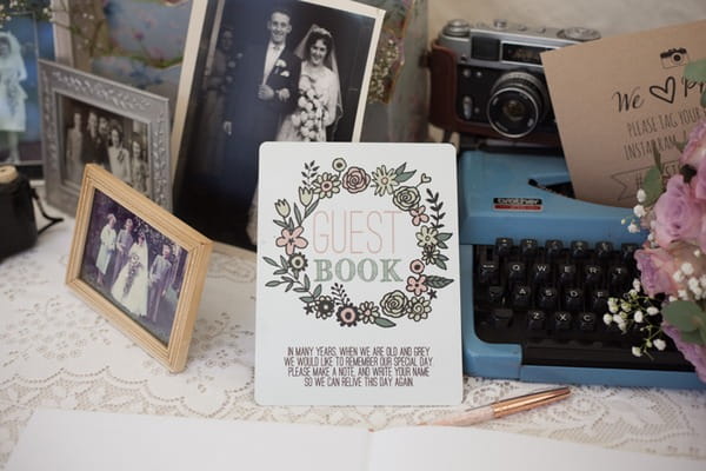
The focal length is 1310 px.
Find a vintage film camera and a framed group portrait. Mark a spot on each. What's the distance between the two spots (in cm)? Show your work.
Vintage film camera: at (497, 79), depth ≈ 111.6 cm
Framed group portrait: at (137, 265), depth ≈ 103.0 cm
Offset in the image plane ≈ 33.3 cm
Depth offset = 111.6 − 103.0 = 8.6 cm
Distance = √(offset in the image plane² + depth offset²) = √(33.3² + 8.6²) = 34.4 cm
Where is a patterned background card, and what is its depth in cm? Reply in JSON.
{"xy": [357, 274], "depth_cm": 98.8}
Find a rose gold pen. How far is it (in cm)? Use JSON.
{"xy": [504, 408], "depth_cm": 96.3}
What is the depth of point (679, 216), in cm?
87.8
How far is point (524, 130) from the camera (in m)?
1.111
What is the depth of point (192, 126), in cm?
112.6
